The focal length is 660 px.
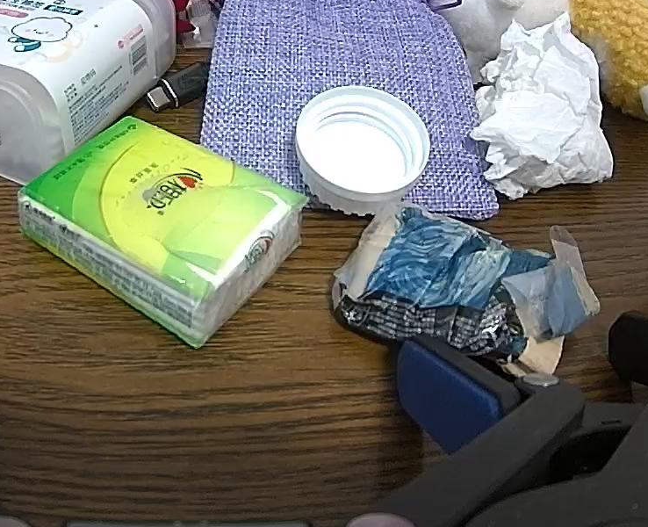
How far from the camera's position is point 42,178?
0.544ft

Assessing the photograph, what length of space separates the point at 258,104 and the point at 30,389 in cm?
11.7

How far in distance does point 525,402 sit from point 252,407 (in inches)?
2.95

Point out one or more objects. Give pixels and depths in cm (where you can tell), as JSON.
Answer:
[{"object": "white cap", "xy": [359, 141], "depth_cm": 19.5}, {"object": "purple cloth pouch", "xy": [333, 59], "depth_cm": 22.5}, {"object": "clear wipes tub", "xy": [41, 66]}, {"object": "blue wrapper", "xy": [457, 285], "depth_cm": 16.3}, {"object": "plush toy", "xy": [625, 23], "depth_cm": 25.7}, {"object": "green tissue pack", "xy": [162, 236], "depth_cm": 15.8}]

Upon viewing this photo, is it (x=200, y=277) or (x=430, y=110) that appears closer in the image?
(x=200, y=277)

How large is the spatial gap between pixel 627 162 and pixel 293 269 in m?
0.159

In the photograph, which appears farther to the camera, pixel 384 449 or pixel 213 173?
pixel 213 173

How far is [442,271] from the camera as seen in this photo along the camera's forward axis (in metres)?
0.166

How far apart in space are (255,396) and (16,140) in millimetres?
107

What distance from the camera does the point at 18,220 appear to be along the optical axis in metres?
0.182

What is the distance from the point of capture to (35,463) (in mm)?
131

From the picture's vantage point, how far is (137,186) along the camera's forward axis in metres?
0.169

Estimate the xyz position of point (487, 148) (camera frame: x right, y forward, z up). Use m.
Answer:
(0.057, 0.217, 0.037)

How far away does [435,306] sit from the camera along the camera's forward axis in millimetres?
162

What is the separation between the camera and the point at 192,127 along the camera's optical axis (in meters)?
0.229

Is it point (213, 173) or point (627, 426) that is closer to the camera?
point (627, 426)

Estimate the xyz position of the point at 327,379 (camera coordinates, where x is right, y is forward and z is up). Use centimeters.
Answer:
(0.2, 16.2, -2.9)

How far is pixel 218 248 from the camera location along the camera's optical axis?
159 mm
